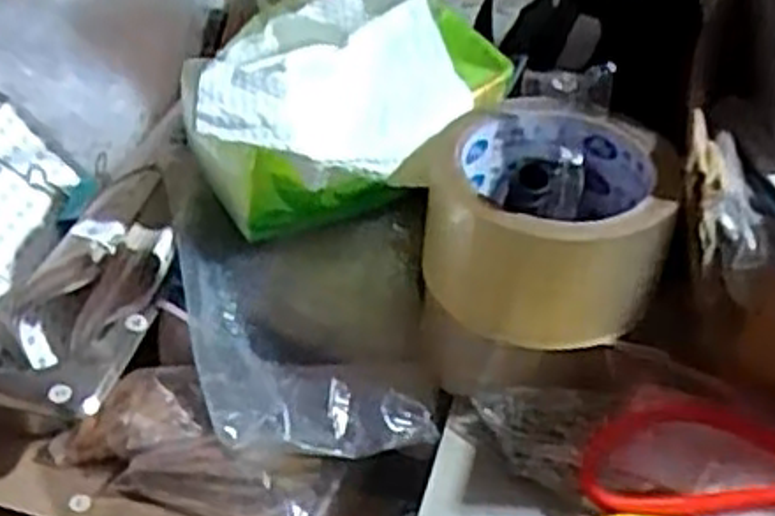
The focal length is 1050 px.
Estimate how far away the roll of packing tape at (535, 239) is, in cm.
43.0
